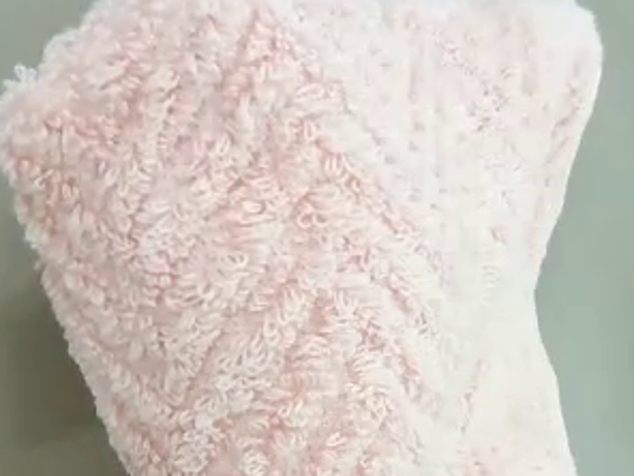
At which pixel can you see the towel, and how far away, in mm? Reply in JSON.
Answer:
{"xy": [307, 307], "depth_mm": 104}

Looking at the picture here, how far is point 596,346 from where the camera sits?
36.8cm

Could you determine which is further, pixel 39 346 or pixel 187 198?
pixel 39 346

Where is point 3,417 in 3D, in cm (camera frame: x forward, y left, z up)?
(17.0, 7.5, -4.1)

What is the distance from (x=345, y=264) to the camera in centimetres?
10.5

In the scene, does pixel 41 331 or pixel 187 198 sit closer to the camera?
pixel 187 198

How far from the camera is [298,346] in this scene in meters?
0.103

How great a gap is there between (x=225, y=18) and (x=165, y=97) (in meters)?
0.014

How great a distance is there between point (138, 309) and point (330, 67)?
43 mm

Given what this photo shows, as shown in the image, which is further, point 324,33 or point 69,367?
point 69,367

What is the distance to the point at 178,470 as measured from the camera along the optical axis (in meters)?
0.102

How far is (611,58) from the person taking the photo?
396mm

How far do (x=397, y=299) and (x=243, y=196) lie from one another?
0.083 feet

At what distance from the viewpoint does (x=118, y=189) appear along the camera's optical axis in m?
0.104

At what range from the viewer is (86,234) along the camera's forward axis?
0.342ft

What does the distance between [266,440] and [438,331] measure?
2.9 cm

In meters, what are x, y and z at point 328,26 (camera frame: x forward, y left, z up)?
(0.112, -0.002, 0.031)

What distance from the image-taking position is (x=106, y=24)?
108mm
